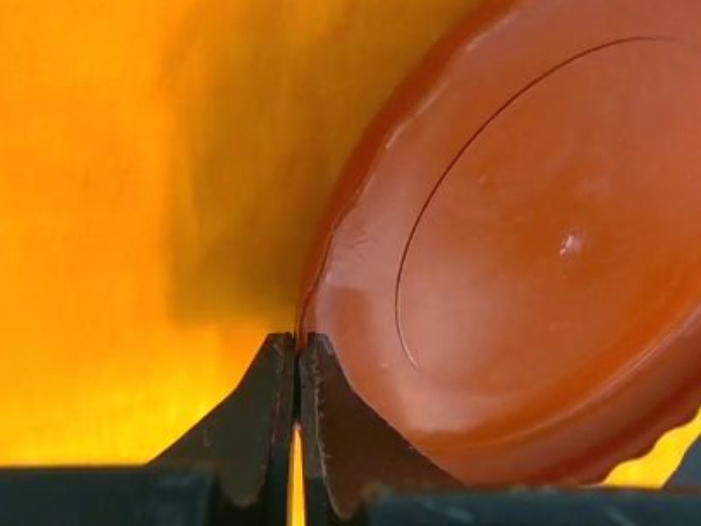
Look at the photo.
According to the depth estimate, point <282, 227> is 15.3 centimetres from the camera.
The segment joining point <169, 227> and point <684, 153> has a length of 13.1 centimetres.
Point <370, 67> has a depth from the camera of 14.3 centimetres.
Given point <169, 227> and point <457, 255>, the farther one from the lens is point <457, 255>.
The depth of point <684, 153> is 17.9 centimetres.
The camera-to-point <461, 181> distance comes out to 15.4 centimetres.
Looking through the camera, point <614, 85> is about 15.8 centimetres away.
